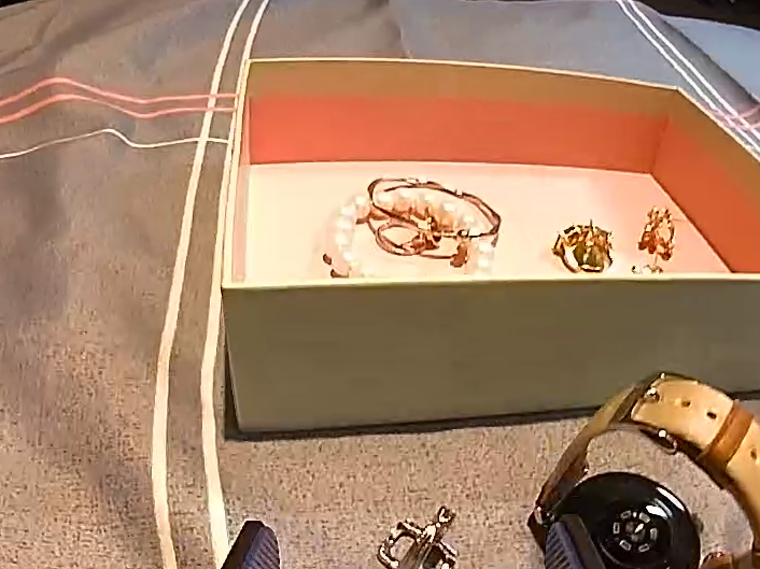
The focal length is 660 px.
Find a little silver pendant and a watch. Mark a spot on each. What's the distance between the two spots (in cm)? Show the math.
Little silver pendant: at (418, 555), depth ≈ 15.0 cm
Watch: at (676, 499), depth ≈ 16.2 cm
Difference across the image ≈ 6.9 cm
Depth difference = 16.2 - 15.0 = 1.2 cm
Distance = sqrt(difference across the image^2 + depth difference^2) = sqrt(6.9^2 + 1.2^2) = 7.0 cm
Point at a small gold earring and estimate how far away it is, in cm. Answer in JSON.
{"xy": [660, 232], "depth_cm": 25.7}
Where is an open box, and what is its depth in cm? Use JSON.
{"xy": [525, 349], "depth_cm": 16.7}
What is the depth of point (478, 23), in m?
0.409
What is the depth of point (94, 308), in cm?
18.8
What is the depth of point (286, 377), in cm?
15.8
